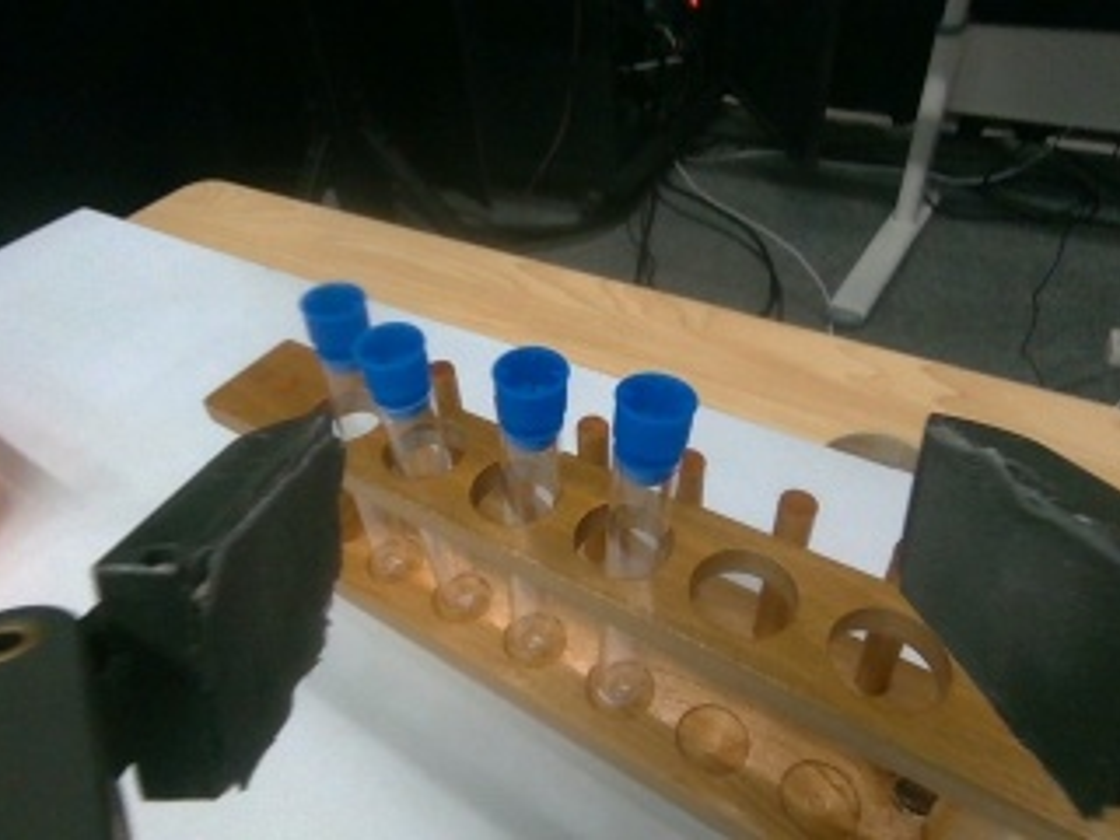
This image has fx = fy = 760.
Prompt: What's the depth of the blue-capped test tube at (656, 404) in this frame? A rough figure will do.
Response: About 15 centimetres.

Prompt: Give an estimate of the overall length of the blue cap at (533, 372). A rough figure will do.
Response: It's about 2 centimetres long.

Prompt: How much is the distance from the blue-capped test tube at (656, 404) to the blue cap at (533, 372)? A rough figure will do.
Response: They're about 3 centimetres apart.

Prompt: how far away is the blue cap at (533, 372) from the camera in this shot
A rough figure will do.
Response: It's 16 centimetres away.

